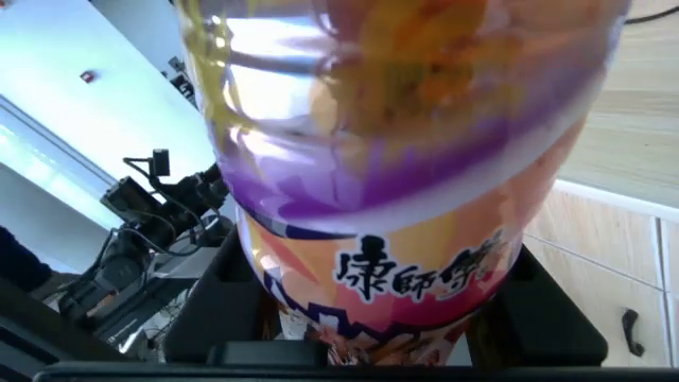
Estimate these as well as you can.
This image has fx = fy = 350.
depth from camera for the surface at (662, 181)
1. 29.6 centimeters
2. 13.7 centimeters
1
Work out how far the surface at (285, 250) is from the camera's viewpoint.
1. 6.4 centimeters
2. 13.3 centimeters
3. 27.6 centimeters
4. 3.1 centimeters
1
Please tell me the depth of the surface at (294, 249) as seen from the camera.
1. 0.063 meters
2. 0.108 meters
1
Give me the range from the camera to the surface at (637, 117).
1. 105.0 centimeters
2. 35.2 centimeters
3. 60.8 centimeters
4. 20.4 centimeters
2
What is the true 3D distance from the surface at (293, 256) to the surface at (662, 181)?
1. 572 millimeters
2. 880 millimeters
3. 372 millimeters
3
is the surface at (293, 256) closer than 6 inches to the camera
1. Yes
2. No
1
